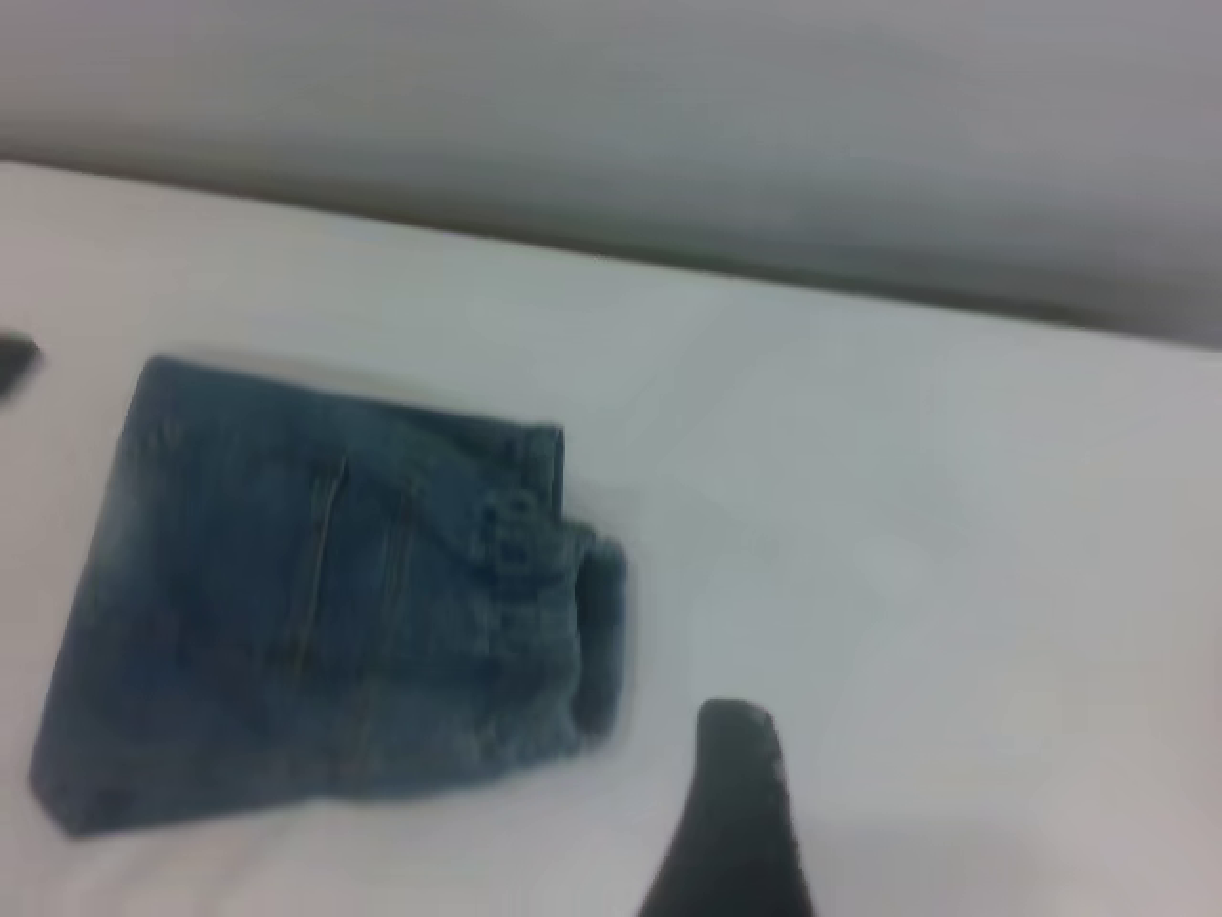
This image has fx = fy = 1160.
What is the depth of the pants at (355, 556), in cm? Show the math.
Physical size ≈ 20.6 cm
Edge pixels: (313, 795), (383, 401)
Size in the image = √((383 − 313)² + (795 − 401)²) = 400 px
Depth = focal length × physical size / size in the image = 1160 × 20.6 / 400 = 59.7 cm
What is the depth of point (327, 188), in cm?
80.7
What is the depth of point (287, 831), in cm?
57.5
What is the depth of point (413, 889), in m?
0.563
